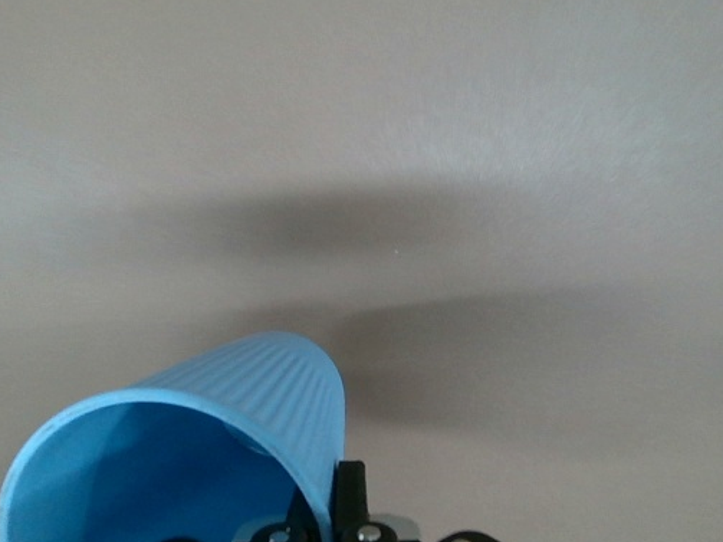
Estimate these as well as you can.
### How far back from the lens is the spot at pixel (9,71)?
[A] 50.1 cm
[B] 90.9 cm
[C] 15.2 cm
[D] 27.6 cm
[D]

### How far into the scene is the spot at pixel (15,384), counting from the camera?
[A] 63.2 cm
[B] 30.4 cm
[B]

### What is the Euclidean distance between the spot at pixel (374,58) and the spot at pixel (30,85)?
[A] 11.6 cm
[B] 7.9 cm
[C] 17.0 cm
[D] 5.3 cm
[C]

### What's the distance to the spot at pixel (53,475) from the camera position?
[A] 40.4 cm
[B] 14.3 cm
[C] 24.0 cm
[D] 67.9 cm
[B]

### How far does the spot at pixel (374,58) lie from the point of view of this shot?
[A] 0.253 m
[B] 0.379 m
[A]

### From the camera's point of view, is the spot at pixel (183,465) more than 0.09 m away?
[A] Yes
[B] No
[A]

